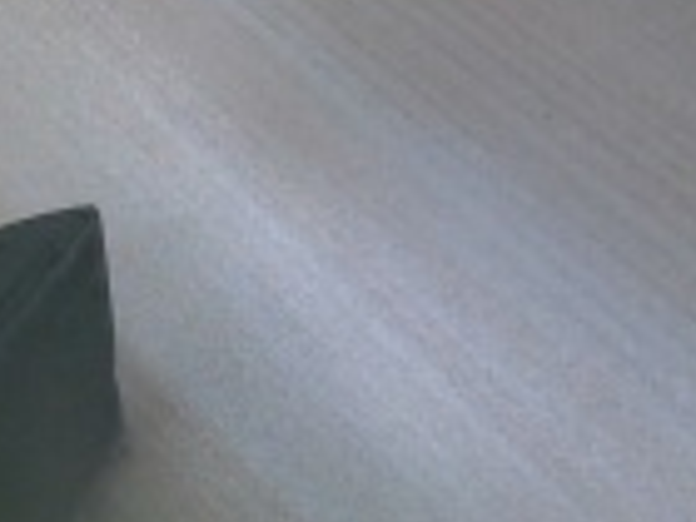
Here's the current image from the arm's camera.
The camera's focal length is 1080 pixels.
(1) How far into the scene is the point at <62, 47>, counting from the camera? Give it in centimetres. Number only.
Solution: 12.7
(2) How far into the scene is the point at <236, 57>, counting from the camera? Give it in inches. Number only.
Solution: 4.9
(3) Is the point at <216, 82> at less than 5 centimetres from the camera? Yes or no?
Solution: no
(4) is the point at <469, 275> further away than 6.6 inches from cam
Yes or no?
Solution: no
